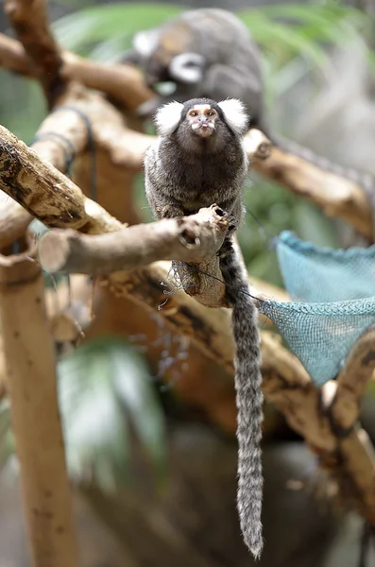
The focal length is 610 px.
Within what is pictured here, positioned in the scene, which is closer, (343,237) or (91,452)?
(91,452)

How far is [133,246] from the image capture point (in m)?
0.79

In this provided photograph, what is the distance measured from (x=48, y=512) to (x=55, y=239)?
1541mm

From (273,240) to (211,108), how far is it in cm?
112

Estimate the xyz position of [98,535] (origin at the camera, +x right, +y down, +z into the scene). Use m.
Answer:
(-0.46, 1.30, 3.12)

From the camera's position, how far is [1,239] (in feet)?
5.06

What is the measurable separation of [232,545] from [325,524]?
1.63 ft

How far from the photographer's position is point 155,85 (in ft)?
10.5

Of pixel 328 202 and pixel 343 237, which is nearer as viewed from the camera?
pixel 328 202

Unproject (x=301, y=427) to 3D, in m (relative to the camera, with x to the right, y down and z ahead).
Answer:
(0.40, 0.51, 2.12)

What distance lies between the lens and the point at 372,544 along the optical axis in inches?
102

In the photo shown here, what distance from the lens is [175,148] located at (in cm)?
128

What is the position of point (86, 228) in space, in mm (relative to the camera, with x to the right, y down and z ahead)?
(-242, -132, 1447)

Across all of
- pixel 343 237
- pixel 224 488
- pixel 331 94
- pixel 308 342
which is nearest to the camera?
pixel 308 342

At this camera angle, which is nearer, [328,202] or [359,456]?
[359,456]

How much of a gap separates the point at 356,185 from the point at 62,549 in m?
1.92

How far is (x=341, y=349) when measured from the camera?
170 centimetres

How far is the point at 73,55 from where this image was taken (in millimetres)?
2766

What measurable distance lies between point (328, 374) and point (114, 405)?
124 cm

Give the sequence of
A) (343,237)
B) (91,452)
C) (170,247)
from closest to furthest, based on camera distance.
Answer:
1. (170,247)
2. (91,452)
3. (343,237)

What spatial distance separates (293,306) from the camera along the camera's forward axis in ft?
4.37

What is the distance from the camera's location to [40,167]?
1226mm

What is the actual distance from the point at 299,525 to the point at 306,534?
54mm
